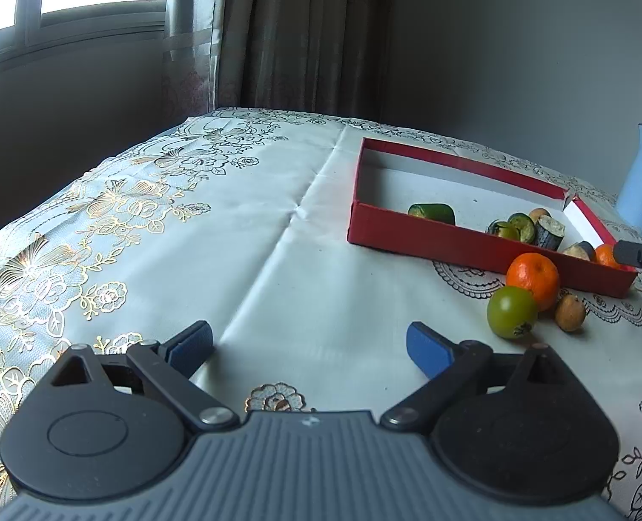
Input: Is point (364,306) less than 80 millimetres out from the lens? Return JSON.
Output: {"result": false}
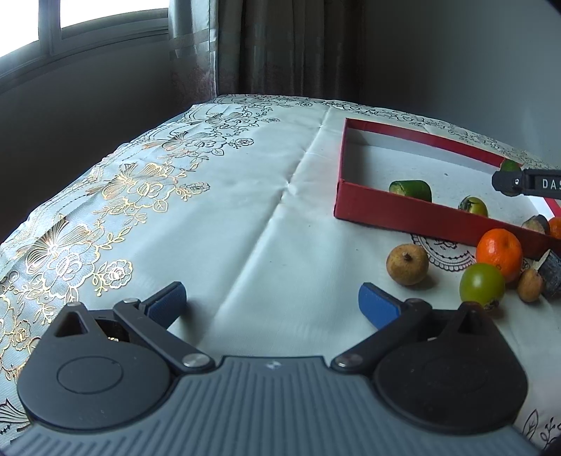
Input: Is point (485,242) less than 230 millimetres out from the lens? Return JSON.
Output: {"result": true}
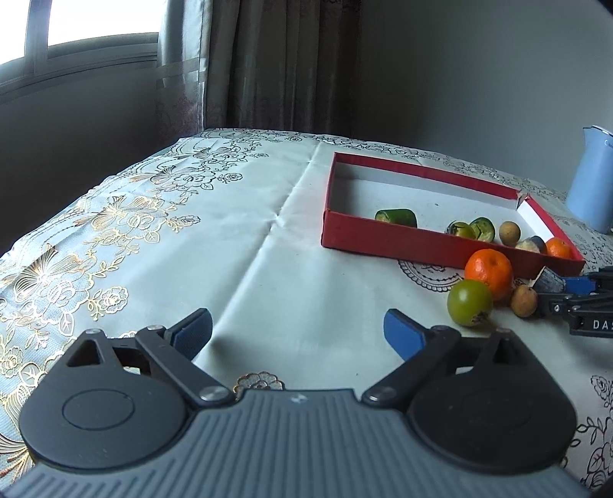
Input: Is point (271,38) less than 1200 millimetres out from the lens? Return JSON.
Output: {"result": true}
